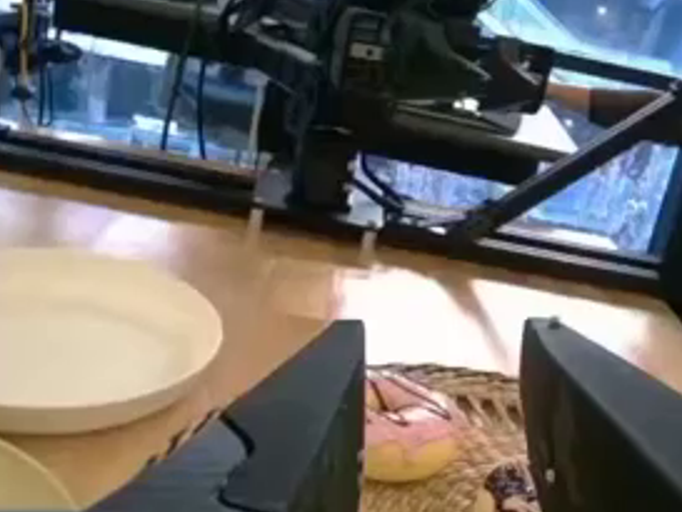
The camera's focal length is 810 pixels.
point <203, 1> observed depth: 119.1cm.
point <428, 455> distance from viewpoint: 44.0cm.
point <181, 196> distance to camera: 78.4cm.
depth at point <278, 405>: 7.9cm.
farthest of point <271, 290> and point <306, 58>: Point <306, 58>.
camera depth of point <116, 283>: 55.0cm.
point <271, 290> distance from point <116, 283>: 12.2cm.
